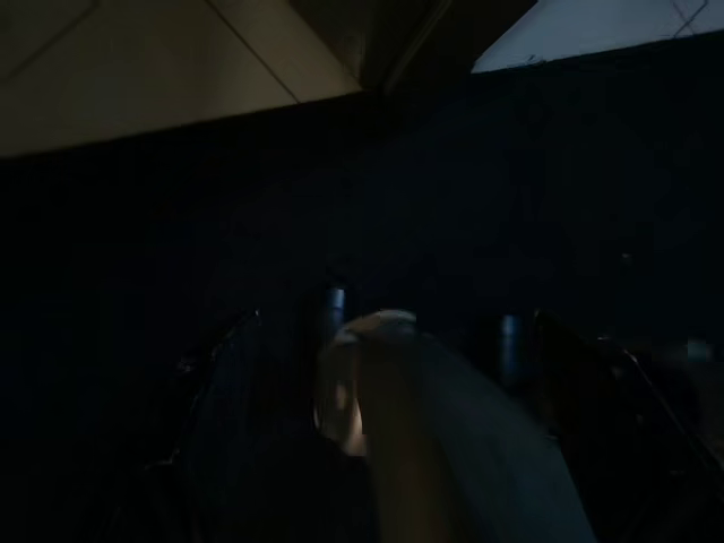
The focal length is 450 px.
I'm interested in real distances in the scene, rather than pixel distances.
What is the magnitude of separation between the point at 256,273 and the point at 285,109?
21.0 centimetres

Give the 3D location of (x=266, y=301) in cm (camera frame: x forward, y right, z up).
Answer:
(56.6, -12.3, -3.5)

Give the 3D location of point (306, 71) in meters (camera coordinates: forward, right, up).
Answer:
(0.559, -0.073, 0.252)

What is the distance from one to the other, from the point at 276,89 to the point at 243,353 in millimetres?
534

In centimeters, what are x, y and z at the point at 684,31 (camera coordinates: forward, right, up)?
(74.7, 53.6, 40.7)

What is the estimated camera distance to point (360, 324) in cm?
30.1

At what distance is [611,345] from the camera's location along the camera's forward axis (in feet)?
0.294

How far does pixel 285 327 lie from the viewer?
1.878 feet

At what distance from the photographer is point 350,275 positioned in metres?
0.583

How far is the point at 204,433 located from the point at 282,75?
0.562m

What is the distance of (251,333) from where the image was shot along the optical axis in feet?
0.347

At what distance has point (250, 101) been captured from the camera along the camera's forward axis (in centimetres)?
56.3

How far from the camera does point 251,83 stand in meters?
0.558

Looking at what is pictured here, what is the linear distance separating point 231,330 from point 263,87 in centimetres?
53.4

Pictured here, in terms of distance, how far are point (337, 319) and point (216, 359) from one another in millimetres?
493

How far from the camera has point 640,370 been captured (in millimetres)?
81

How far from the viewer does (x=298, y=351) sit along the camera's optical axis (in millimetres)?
575
